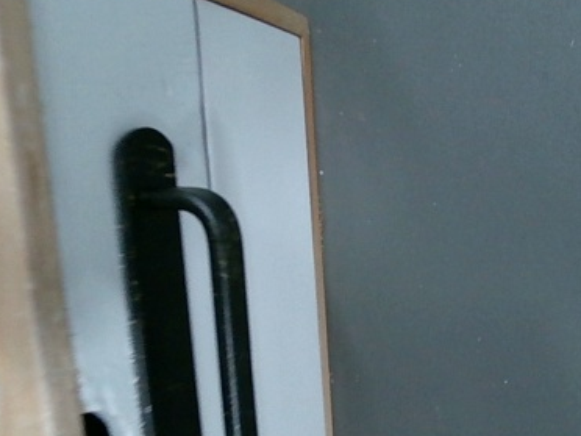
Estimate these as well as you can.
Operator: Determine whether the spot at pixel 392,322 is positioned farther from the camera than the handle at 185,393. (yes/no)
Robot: Yes
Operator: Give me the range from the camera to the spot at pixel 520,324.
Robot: Somewhere near 32.3 centimetres.
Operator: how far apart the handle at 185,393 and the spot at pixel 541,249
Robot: ~20.0 centimetres
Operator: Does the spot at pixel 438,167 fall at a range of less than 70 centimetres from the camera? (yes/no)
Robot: Yes
